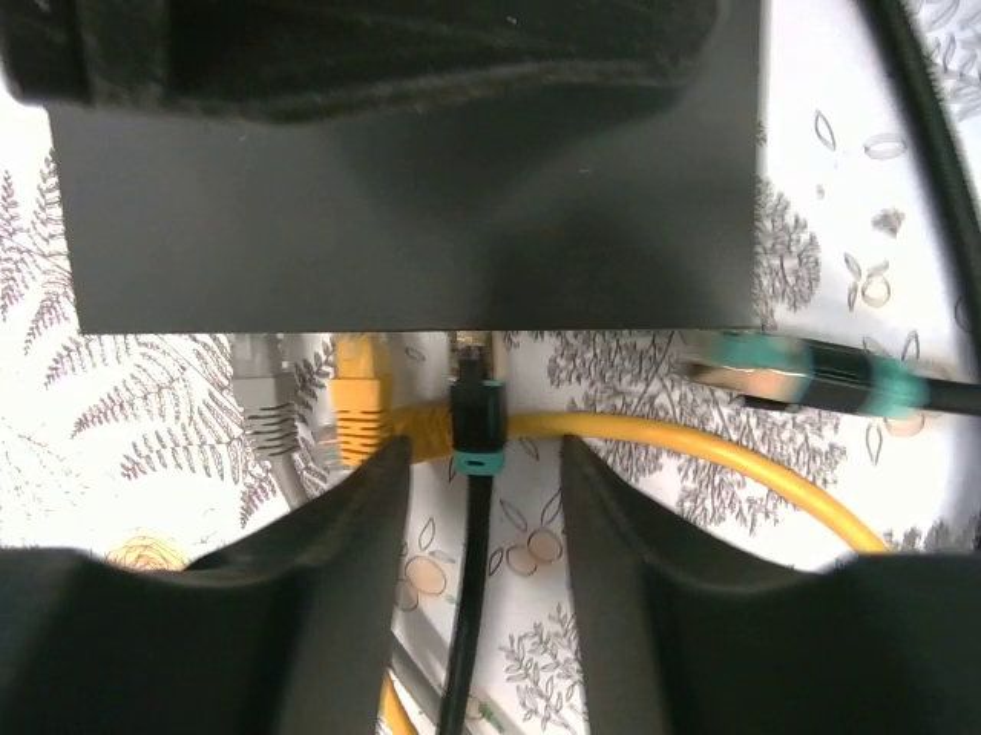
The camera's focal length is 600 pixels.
Tell me how far the end effector's fingertips are from the yellow plug at (x=362, y=360).
=> 3.7 cm
